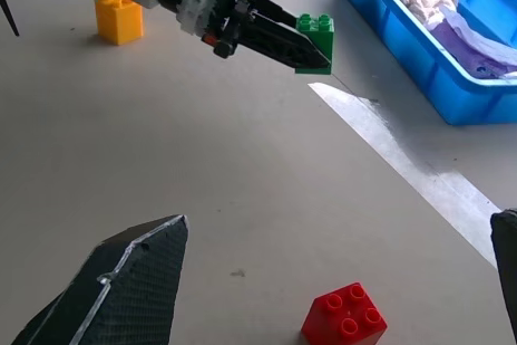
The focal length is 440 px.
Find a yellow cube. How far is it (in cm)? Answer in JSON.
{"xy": [120, 19], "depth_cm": 40.8}
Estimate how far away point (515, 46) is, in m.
0.607
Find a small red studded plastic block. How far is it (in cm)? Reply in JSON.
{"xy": [343, 326], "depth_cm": 22.6}
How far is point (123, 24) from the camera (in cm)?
41.3
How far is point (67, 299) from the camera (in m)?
0.066
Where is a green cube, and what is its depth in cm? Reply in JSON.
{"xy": [318, 28], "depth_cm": 35.2}
